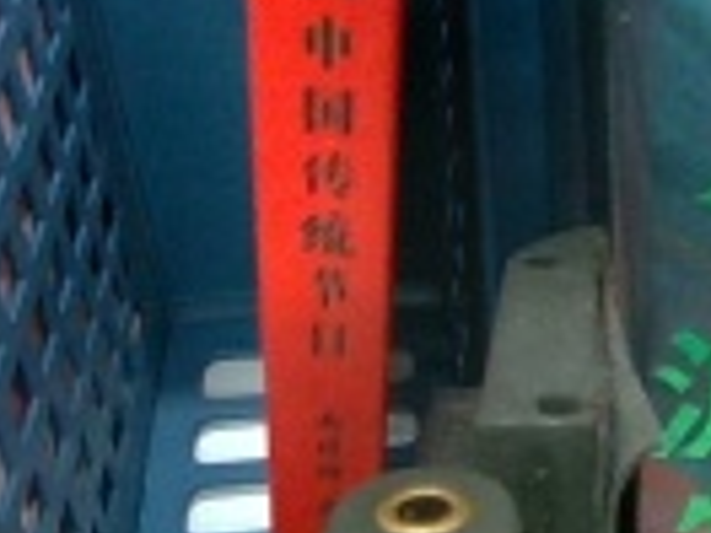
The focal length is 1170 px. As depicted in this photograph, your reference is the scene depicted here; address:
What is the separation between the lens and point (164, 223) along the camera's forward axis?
1.085ft

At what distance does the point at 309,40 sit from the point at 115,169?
224mm

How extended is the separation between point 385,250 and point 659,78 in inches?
1.61

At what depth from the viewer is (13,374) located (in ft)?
0.720

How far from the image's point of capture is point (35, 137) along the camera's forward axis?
244 mm

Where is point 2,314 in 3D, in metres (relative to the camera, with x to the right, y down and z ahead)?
(-0.058, 0.008, 0.218)

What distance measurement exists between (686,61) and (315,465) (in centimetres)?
4.8

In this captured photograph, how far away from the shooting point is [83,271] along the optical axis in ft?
0.892

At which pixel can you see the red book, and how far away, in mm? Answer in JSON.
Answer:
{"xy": [331, 83], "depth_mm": 92}

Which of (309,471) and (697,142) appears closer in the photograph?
(697,142)

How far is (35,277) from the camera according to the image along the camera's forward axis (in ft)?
0.778

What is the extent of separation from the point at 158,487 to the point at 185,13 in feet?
0.383

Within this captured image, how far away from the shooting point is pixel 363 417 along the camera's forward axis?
0.092 m

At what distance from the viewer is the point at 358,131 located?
0.309ft

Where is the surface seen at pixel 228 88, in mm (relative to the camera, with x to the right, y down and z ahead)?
(-30, -45, 307)

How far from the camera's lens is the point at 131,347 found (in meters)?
0.312
